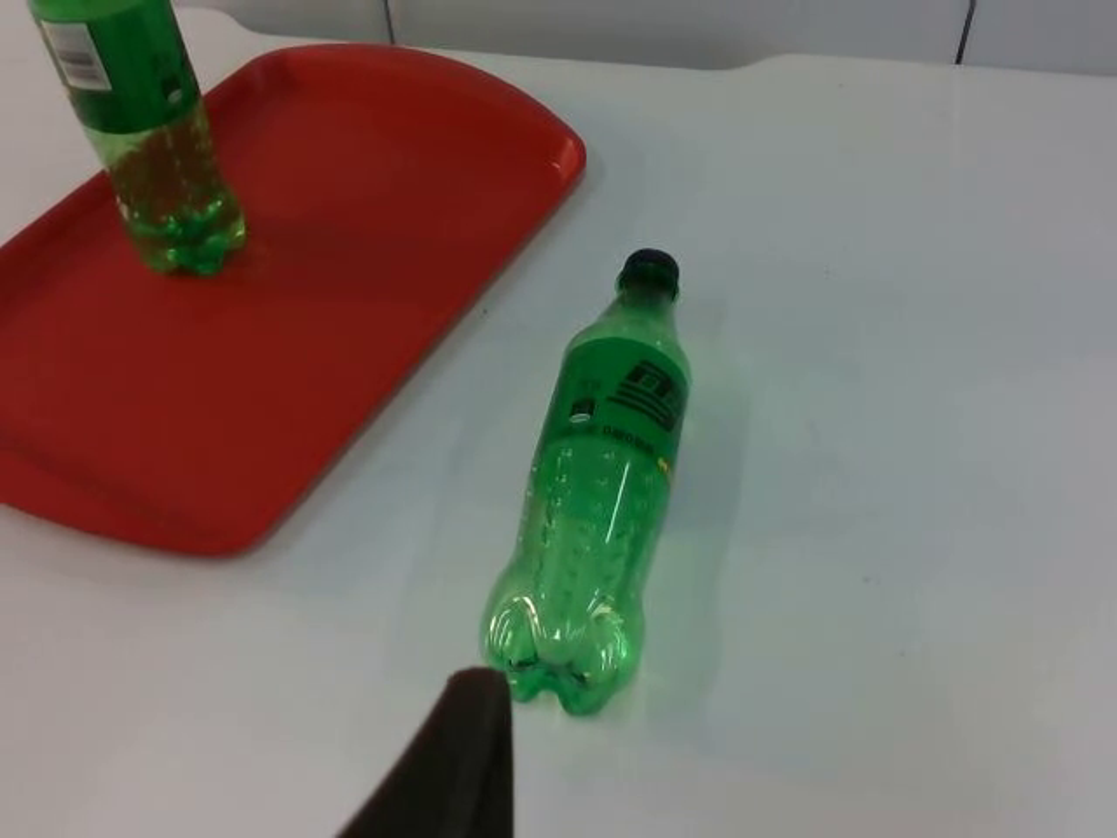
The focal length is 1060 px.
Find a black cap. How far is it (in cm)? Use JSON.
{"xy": [650, 269], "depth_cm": 53.1}
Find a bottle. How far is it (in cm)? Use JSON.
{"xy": [564, 611], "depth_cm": 40.2}
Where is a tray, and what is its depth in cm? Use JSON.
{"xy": [177, 411], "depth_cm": 53.3}
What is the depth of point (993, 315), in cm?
55.7
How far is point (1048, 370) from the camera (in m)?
0.530
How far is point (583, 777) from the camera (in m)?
0.406
